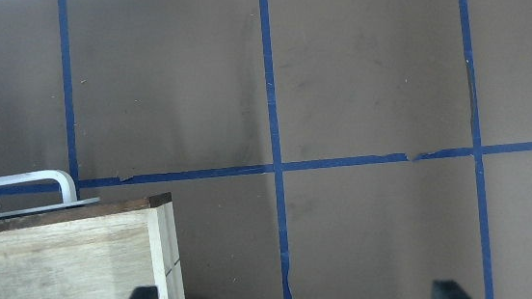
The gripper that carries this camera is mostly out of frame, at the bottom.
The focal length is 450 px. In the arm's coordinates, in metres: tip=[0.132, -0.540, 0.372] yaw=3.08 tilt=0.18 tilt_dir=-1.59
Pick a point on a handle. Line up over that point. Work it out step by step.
Handle: at (55, 175)
Going straight down, the gripper lands at: (275, 201)
Gap right in the picture ≈ -0.190 m
Gap up in the picture ≈ 0.039 m
Picture right, in the arm's axes = (cos(yaw), sin(yaw)) = (cos(3.08), sin(3.08)) = (-0.998, 0.062)
Picture up, in the arm's axes = (-sin(yaw), cos(yaw)) = (-0.062, -0.998)
Move = gap right * picture right + gap up * picture up = -0.190 * (-0.998, 0.062) + 0.039 * (-0.062, -0.998) = (0.187, -0.051) m
Target = tip + move = (0.132, -0.540) + (0.187, -0.051) = (0.319, -0.591) m
Length of the move = sqrt(0.187^2 + (-0.051)^2) = 0.194 m
Lined up already (within 0.02 m)? 0.194 >= 0.02, so no
